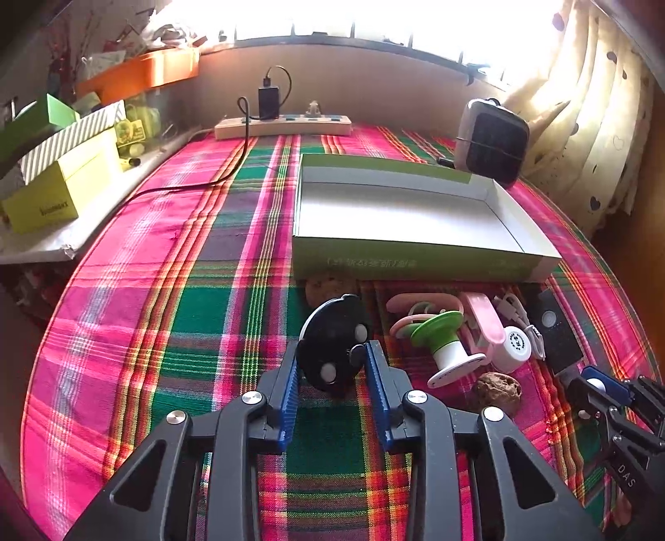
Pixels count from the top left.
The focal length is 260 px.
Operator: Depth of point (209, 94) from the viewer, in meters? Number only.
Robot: 0.45
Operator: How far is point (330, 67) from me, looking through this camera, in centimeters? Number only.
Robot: 44
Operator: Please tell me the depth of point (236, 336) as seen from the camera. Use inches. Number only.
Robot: 6
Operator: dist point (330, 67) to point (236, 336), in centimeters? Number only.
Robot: 61
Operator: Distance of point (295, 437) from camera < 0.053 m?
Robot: nope
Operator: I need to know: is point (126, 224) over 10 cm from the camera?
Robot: yep
